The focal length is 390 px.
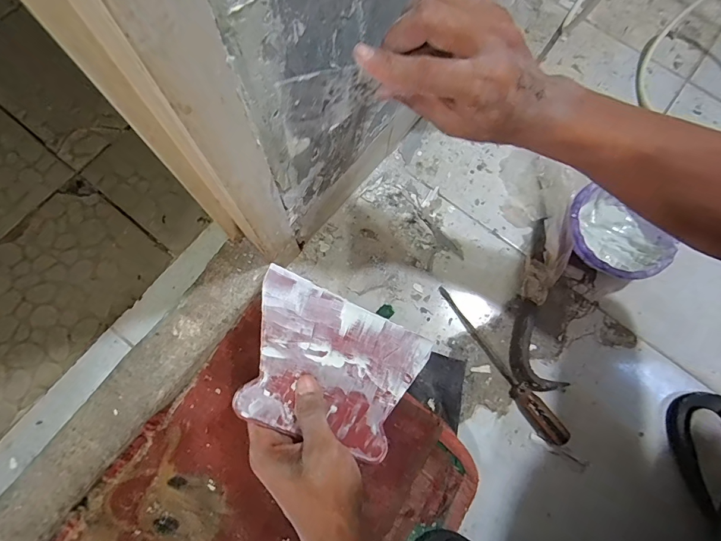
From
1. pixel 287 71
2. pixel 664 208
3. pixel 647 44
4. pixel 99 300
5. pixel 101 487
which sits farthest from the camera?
pixel 647 44

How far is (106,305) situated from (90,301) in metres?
0.02

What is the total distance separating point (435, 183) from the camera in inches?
21.30

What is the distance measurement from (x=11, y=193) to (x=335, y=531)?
617mm

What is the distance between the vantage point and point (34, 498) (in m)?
0.38

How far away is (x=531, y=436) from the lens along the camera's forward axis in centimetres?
45.6

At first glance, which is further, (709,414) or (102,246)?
(102,246)

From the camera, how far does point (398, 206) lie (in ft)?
1.73

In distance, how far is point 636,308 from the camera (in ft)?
1.65

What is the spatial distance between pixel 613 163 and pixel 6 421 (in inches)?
27.17

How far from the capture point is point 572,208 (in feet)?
1.56

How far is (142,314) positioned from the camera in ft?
1.59

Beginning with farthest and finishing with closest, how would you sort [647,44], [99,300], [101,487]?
[647,44]
[99,300]
[101,487]

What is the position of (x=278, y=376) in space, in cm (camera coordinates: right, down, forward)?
(-6.7, 8.6, 31.5)

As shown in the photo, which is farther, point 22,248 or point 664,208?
point 22,248

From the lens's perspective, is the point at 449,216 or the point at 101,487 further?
the point at 449,216

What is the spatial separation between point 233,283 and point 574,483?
18.08 inches

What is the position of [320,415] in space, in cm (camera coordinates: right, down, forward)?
(-3.1, 11.1, 29.7)

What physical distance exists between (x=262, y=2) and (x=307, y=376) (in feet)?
0.84

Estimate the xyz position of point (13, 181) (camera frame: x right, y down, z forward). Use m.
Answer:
(-0.489, -0.125, 0.547)

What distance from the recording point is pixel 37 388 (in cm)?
47.9

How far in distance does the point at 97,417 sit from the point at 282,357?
238mm

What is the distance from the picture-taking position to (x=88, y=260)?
523 mm
